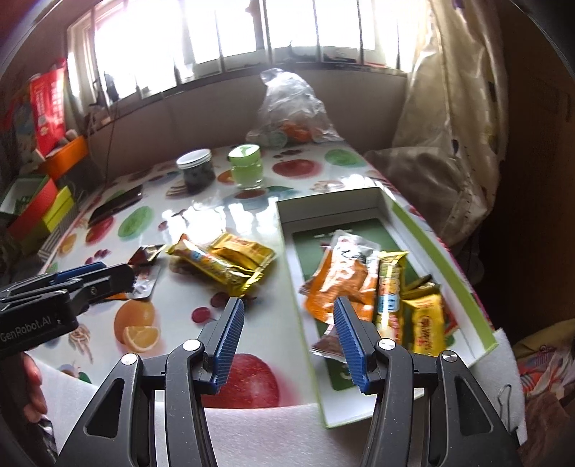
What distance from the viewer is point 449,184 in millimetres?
474

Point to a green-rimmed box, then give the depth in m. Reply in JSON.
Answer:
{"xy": [410, 223], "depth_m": 0.223}

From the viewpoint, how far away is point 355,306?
16.6 centimetres

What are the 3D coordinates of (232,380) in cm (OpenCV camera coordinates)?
(-4.5, 11.3, 15.5)

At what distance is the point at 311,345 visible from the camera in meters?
0.169

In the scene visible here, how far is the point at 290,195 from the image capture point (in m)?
0.341

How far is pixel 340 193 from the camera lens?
0.275 m

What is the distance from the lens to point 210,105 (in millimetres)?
520

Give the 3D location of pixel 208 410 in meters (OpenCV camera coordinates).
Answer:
(-0.063, 0.133, 0.132)

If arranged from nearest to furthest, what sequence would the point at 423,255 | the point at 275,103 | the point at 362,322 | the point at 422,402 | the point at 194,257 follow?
the point at 362,322, the point at 422,402, the point at 423,255, the point at 194,257, the point at 275,103

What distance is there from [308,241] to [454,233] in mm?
459

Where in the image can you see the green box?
[478, 308]

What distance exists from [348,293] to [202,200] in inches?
11.75

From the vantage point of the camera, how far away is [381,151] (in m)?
0.614

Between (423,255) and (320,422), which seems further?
(423,255)

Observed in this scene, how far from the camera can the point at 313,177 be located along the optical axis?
0.381 m

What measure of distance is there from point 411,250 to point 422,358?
0.187 m

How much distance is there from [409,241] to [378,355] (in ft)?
0.647

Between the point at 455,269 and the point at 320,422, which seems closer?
the point at 320,422
